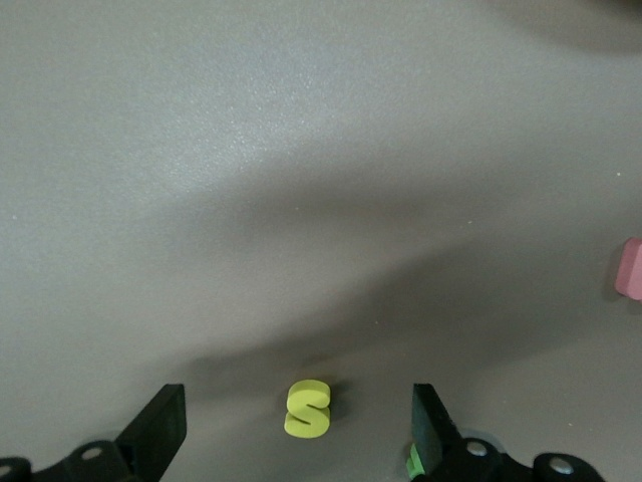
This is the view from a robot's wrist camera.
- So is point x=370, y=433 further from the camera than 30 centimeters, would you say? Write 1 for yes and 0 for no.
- 0
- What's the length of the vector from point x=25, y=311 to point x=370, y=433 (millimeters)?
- Approx. 162 millimeters.
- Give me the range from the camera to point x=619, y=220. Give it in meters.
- Approx. 0.164 meters.
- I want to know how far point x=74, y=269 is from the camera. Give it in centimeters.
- Approx. 16.2 centimeters.
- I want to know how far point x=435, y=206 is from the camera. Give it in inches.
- Approx. 6.3 inches.
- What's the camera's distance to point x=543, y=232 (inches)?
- Approx. 6.5 inches.
